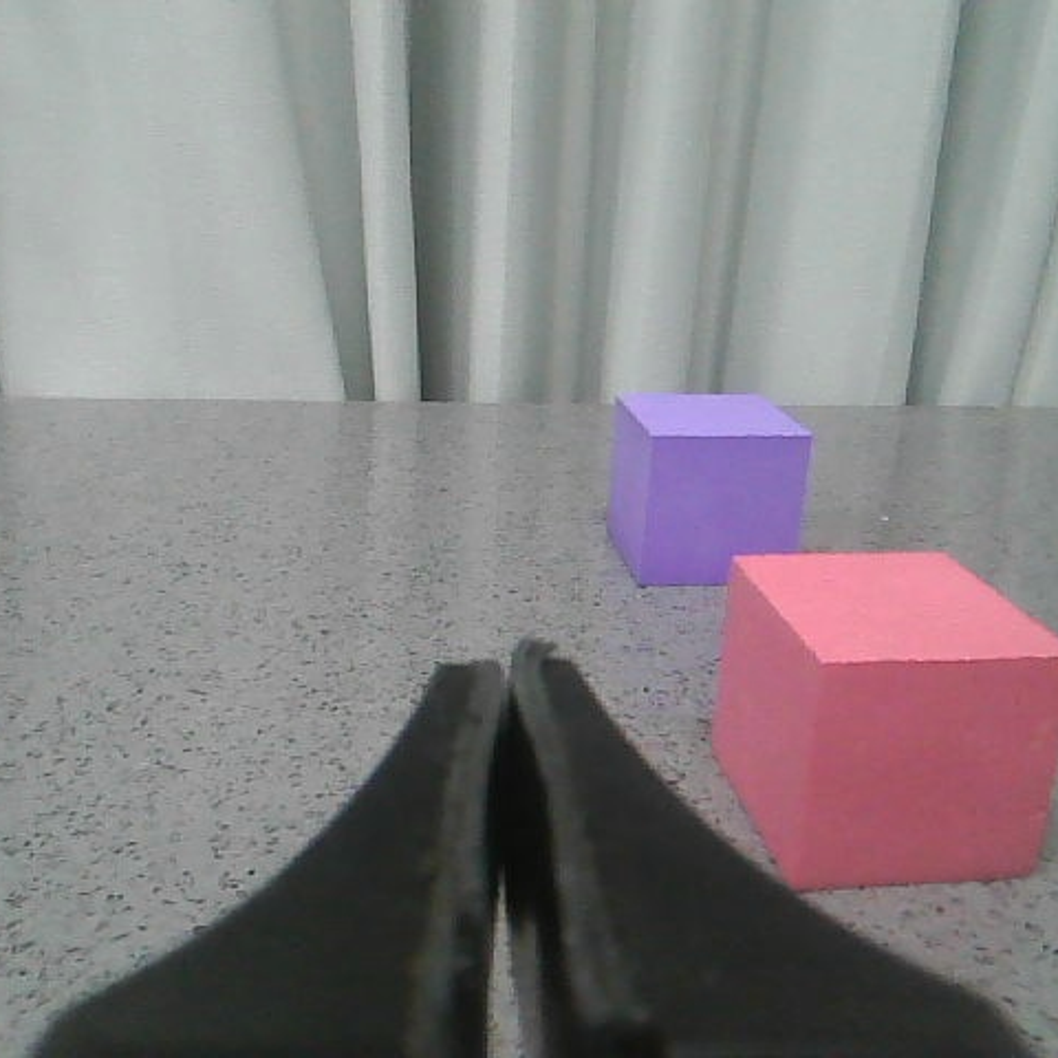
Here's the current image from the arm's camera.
Operator: Should the purple cube @ (708, 463) go down or up in the frame in order to reach the pink-red cube @ (893, 699)?
Robot: down
Operator: Would getting the purple cube @ (708, 463) to the pink-red cube @ (893, 699) involve moving it closer to the camera or farther from the camera?
Robot: closer
Operator: If the gripper fingers can only open to 30 mm, is the purple cube @ (708, 463) narrow enough to fit between them? Answer yes or no.
Robot: no
Operator: Give the horizontal direction the purple cube @ (708, 463) has to move in to be centred in the image.
Robot: left
